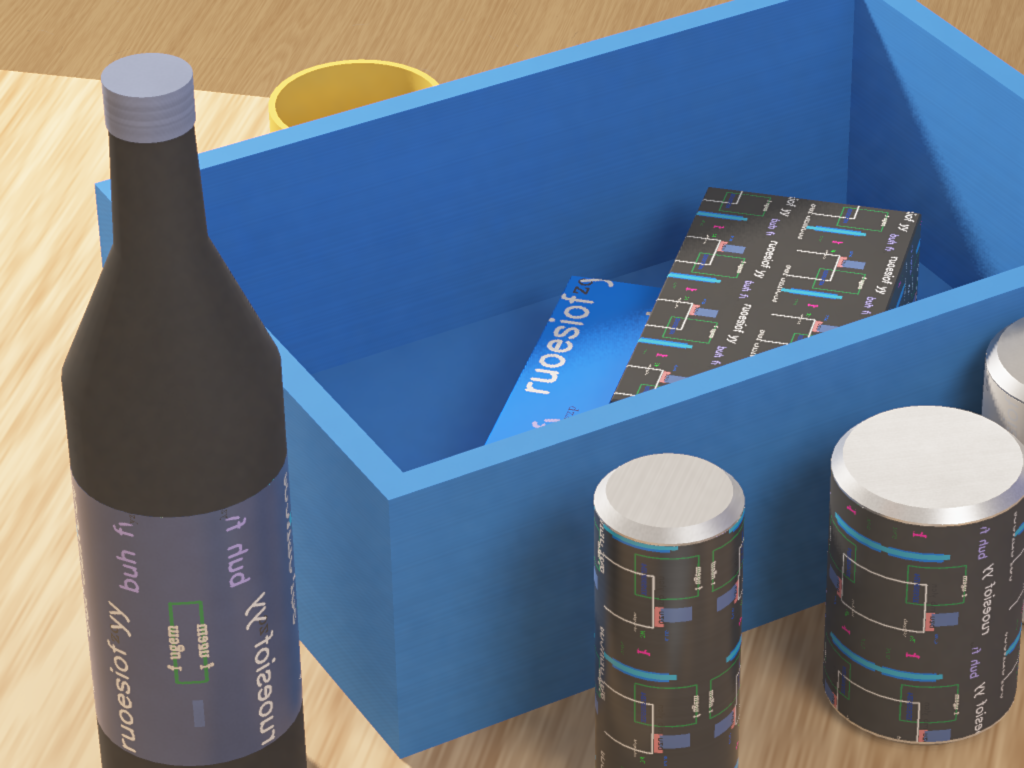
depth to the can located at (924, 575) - 1.29 meters
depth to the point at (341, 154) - 1.50 meters
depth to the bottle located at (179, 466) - 1.20 meters
